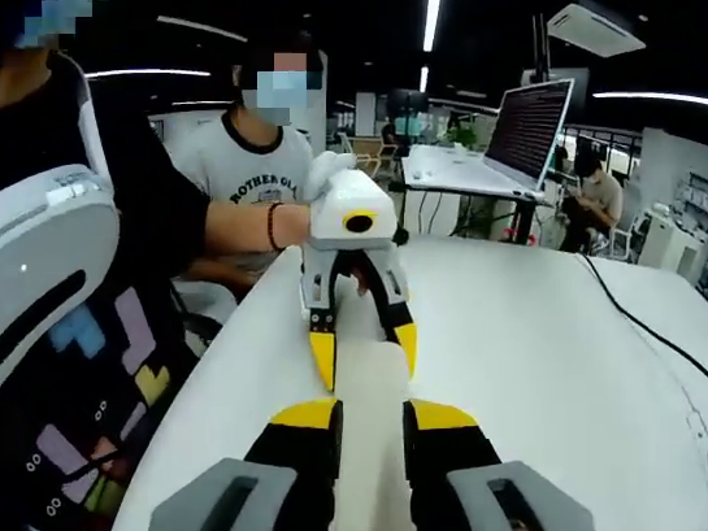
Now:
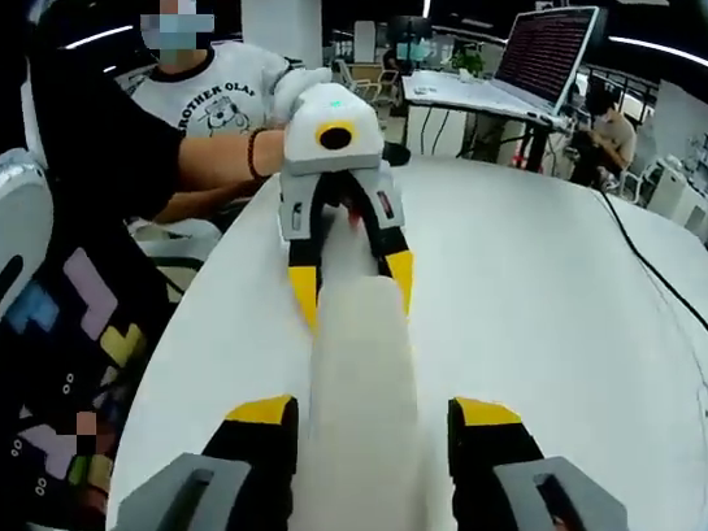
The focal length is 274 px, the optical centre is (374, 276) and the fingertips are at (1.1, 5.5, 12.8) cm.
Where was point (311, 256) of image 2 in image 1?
[329, 324]
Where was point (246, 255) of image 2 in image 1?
[267, 319]
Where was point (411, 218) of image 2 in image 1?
[414, 294]
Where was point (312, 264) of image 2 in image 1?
[330, 331]
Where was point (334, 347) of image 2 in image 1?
[348, 403]
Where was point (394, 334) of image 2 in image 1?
[401, 394]
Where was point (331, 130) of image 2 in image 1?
[357, 217]
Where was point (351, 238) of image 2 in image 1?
[361, 311]
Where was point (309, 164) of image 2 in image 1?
[332, 242]
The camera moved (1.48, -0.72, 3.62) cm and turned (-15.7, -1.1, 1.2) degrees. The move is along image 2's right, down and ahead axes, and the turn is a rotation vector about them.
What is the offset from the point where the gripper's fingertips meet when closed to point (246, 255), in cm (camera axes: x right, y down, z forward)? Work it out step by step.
In image 1: (267, 319)
Lens distortion: too large to triangulate
Depth by eye ≈ 25.2 cm
Right of the camera ≈ -12.9 cm
Down from the camera ≈ -2.2 cm
From the fingertips = (right, down, depth) - fingertips = (-12.9, -2.2, 25.2) - (1.1, 5.5, 12.8) = (-14.0, -7.7, 12.4) cm
Is that point where the fingertips would close? no
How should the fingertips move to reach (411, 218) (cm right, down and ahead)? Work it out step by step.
In image 1: (414, 294)
Lens distortion: small
With the camera's turn undone = (414, 294) rotated by (15.7, 1.1, -1.2) degrees = (420, 217)
Shift in x = 420 - 411 = 9 px, too small to triangulate
Depth by eye ≈ 29.7 cm
Right of the camera = (x - centre x) · depth / focal length = (411 - 374) · 29.7 / 274 = 4.0 cm
Down from the camera = (y - centre y) · depth / focal length = (218 - 276) · 29.7 / 274 = -6.3 cm
From the fingertips = (right, down, depth) - fingertips = (4.0, -6.3, 29.7) - (1.1, 5.5, 12.8) = (2.9, -11.8, 16.9) cm
Is that point where the fingertips would close? no
